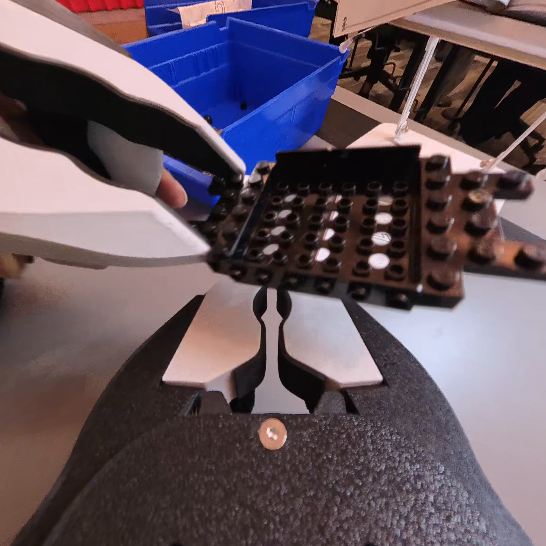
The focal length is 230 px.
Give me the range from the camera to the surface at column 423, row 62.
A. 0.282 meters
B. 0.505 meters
A
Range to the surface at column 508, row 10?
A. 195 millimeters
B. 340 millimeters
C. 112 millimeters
A
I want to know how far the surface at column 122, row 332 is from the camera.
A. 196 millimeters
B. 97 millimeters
A
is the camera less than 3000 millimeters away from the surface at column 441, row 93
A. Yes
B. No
A
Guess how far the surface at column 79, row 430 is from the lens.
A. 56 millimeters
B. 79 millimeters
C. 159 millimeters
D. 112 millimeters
C
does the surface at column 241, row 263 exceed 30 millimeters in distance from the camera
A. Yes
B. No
A
